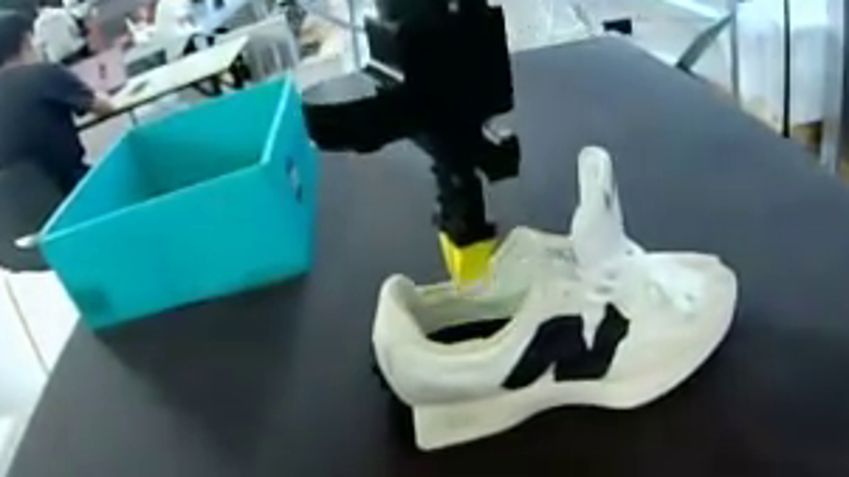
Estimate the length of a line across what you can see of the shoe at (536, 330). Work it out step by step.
Actual span ≈ 20.5 cm
Edges: (413, 411), (652, 254)
Apparent span = sqrt((652 - 413)^2 + (411 - 254)^2) = 286 px
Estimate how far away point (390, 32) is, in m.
0.29
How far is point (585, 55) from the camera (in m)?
1.06
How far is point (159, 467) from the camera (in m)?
0.48
